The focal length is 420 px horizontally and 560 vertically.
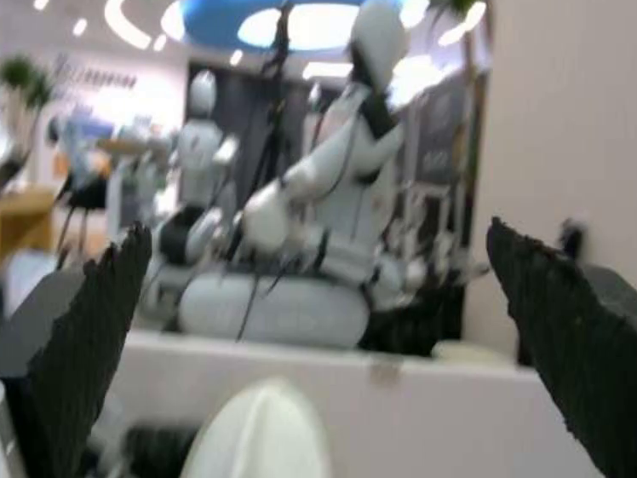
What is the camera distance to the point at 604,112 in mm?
1293

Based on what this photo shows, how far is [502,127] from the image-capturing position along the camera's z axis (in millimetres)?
1750

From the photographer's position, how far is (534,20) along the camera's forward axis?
1.590 m

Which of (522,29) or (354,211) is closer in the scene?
(354,211)

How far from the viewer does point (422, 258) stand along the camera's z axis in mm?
1124

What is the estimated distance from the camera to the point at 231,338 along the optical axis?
1.055 m

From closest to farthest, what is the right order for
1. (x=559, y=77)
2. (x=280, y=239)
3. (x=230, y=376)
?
(x=230, y=376), (x=280, y=239), (x=559, y=77)

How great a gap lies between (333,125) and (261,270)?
344mm

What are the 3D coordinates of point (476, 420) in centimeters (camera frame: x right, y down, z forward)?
(23.1, 20.1, 62.5)

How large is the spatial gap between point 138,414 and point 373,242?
72.9cm

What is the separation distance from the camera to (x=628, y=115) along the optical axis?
1.222 metres

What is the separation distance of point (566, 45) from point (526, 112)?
0.725ft

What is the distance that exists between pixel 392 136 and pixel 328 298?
361 millimetres

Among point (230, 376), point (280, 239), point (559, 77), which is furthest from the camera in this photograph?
point (559, 77)

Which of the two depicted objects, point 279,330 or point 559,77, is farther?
point 559,77

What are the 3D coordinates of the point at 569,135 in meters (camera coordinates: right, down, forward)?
(0.818, -0.253, 1.414)

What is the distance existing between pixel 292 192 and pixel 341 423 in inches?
20.19

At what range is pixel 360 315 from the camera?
1159 millimetres

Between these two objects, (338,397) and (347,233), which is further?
(347,233)

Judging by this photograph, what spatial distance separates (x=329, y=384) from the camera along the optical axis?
57.7 cm

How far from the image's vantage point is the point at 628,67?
122.4 cm

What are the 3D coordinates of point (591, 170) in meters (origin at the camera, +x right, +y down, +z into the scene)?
(0.833, -0.157, 1.327)

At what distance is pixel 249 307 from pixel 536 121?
1182 millimetres
